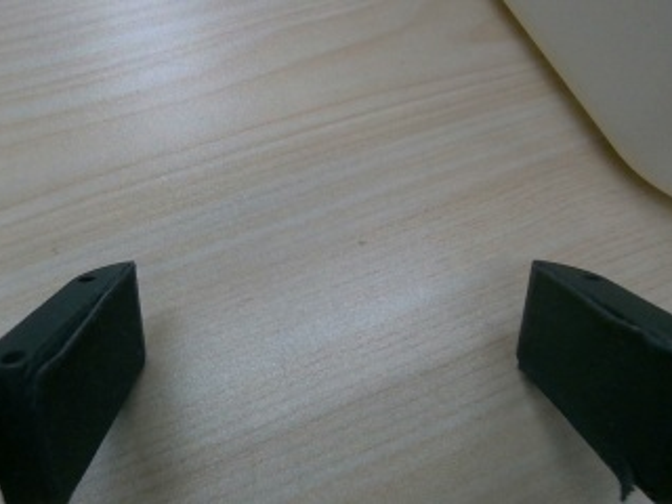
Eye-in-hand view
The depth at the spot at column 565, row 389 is 83 mm.
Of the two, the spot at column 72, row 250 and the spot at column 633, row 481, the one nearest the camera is the spot at column 633, row 481.
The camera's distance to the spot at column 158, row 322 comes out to 103 mm.
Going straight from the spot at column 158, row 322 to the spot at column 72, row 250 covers 31 mm.
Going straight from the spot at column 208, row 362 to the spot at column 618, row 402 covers 76 mm.
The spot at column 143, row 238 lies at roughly 113 mm from the camera.
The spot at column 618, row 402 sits 72 mm from the camera.
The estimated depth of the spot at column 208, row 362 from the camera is 99 mm.
